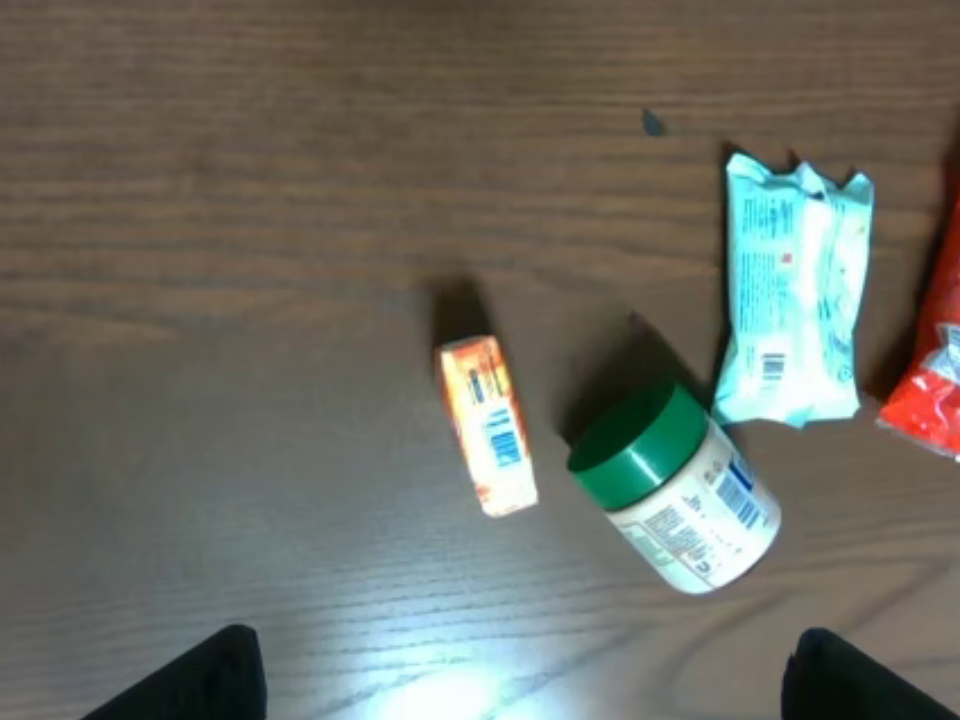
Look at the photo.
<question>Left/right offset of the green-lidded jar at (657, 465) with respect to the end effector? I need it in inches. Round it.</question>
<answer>right by 2 inches</answer>
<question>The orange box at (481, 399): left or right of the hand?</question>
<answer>left</answer>
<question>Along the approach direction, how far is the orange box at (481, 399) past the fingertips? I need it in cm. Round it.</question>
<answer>21 centimeters</answer>
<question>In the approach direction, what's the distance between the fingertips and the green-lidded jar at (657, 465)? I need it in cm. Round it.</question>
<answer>20 centimeters</answer>
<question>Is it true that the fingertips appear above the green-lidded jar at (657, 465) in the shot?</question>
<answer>no</answer>
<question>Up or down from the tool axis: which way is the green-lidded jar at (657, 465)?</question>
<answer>down</answer>
